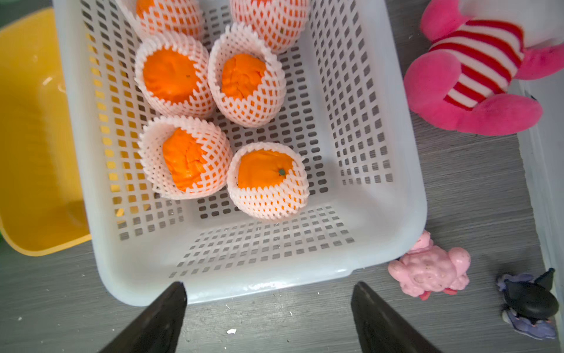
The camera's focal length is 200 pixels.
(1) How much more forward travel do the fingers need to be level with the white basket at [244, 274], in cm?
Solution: The white basket at [244, 274] is 5.0 cm ahead.
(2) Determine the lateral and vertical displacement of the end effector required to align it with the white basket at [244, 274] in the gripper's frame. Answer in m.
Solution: It's 0.024 m to the left and 0.051 m down.
